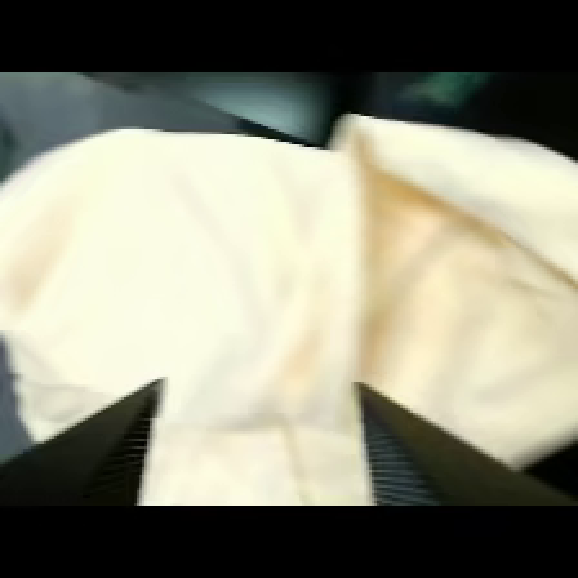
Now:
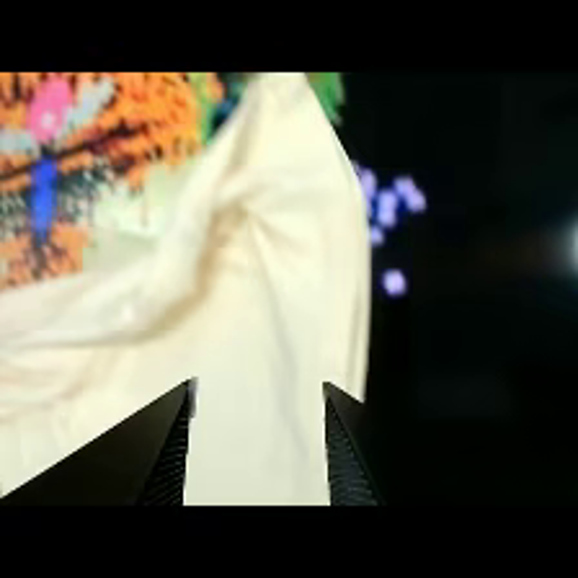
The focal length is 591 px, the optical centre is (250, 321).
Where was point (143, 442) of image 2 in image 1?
on the gripper
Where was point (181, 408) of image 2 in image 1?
on the gripper
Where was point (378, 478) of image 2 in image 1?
on the gripper
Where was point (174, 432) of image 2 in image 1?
on the gripper
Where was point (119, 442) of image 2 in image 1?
on the gripper
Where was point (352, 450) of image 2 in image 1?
on the gripper
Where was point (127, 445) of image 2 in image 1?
on the gripper
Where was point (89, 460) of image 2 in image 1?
on the gripper
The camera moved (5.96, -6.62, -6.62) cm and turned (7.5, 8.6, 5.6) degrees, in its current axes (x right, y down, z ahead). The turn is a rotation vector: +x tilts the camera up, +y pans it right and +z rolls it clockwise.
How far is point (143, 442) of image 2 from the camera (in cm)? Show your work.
Match in image 1: it moves with the camera, so can't triangulate
Estimated depth ≈ 12.5 cm
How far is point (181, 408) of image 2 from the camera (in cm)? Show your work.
Match in image 1: it moves with the camera, so can't triangulate
Estimated depth ≈ 14.7 cm
